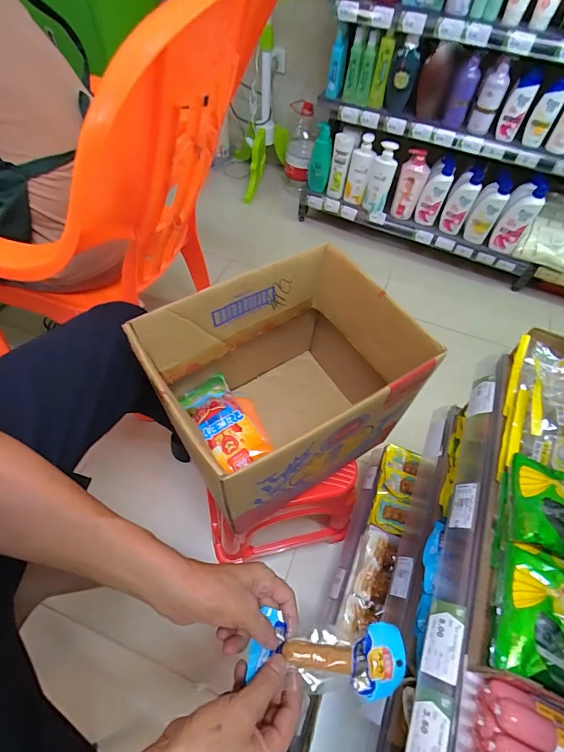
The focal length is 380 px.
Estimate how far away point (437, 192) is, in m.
1.306
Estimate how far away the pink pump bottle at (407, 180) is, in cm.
134.1
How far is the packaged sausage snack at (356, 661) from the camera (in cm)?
40.1
